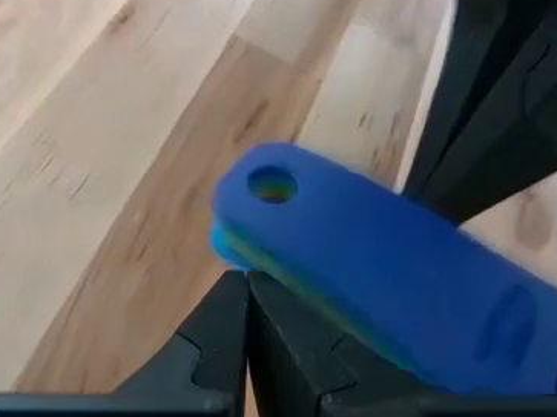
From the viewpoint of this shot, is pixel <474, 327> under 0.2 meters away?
yes
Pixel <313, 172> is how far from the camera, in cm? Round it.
12 centimeters
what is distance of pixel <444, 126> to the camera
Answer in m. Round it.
0.13 meters
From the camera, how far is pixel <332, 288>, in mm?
104 millimeters
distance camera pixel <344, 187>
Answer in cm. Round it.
12 centimeters
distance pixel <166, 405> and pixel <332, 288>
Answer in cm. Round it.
7 centimeters
